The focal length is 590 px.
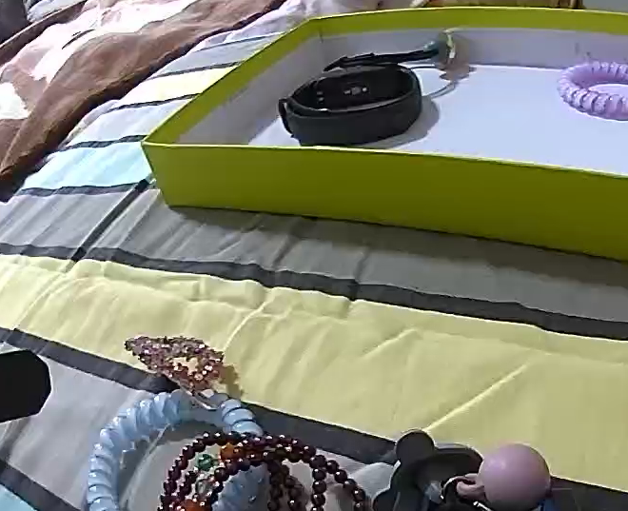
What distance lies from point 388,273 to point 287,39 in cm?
19.4

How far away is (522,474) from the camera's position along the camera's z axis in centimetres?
10.6

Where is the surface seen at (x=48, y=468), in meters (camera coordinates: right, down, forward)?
(-0.093, 0.064, 0.173)

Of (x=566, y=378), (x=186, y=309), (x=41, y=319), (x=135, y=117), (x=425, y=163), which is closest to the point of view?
(x=566, y=378)

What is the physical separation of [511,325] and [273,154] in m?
0.10

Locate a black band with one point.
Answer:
(350,100)

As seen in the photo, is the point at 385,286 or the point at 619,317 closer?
the point at 619,317

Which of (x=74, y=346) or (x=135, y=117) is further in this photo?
(x=135, y=117)

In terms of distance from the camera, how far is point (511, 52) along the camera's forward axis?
0.28m

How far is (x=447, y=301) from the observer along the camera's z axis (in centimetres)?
17.0

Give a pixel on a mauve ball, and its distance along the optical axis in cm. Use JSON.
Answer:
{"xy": [518, 474], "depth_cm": 10.6}

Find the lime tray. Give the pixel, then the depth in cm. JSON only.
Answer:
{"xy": [512, 193], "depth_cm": 16.6}

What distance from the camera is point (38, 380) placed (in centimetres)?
15.7

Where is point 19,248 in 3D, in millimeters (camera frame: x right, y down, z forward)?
(-170, -11, 306)

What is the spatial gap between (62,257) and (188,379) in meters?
0.15

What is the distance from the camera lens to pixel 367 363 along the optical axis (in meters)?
0.16

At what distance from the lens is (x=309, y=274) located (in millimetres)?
199

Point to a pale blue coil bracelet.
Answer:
(141, 474)

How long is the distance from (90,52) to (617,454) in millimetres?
882

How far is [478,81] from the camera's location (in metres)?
0.28

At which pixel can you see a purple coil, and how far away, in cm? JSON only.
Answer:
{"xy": [616, 89], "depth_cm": 24.2}

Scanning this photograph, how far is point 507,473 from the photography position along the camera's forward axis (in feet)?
0.35

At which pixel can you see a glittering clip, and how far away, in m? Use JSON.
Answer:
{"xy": [180, 358], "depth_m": 0.176}
